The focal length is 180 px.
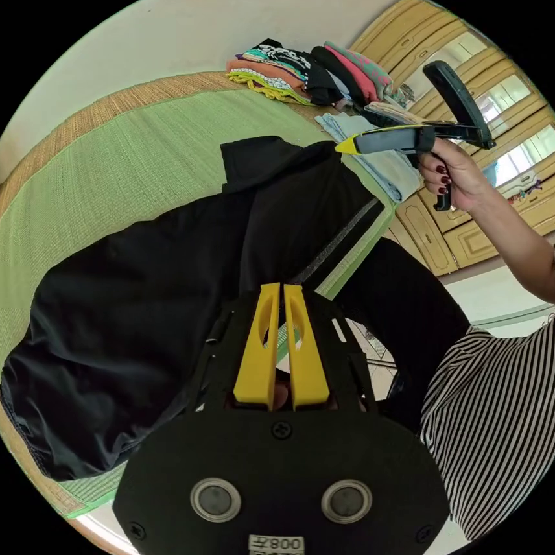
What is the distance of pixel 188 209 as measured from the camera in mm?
298

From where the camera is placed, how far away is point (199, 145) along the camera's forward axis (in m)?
0.371

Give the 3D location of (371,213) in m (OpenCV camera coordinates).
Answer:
(0.274, -0.192, 0.480)

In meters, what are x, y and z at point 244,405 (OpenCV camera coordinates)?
(-0.013, 0.047, 0.057)

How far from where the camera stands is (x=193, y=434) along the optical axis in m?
0.041

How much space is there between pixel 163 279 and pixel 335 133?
2.551 feet

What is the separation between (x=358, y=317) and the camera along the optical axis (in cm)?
49.6

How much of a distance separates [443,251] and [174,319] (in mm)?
2064

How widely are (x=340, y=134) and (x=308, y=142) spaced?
193 mm

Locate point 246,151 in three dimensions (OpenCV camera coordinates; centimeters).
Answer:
(-7.7, -31.5, 39.5)

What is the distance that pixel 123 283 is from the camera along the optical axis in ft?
0.736

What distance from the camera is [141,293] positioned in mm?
231

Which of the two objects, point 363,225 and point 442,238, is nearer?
point 363,225

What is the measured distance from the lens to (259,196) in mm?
340

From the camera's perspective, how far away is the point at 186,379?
215 millimetres

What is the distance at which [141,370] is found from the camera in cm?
19.7

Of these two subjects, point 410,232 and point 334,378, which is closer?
point 334,378

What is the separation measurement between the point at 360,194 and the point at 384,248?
183 mm

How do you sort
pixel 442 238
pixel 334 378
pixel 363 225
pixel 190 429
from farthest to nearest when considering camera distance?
pixel 442 238 > pixel 363 225 > pixel 334 378 > pixel 190 429

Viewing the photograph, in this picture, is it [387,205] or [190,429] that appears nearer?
[190,429]

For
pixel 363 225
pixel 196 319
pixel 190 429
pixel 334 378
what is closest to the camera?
pixel 190 429

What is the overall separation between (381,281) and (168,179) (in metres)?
0.545

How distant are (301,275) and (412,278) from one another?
29.1 cm
